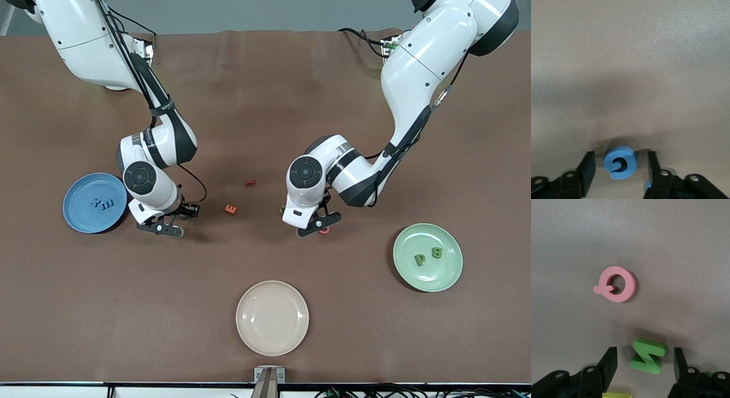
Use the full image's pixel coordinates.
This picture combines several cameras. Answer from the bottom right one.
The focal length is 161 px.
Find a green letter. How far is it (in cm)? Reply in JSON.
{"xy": [648, 356], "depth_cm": 15.3}
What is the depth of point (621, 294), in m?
0.145
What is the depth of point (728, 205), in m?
0.126
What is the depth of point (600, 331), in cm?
16.3
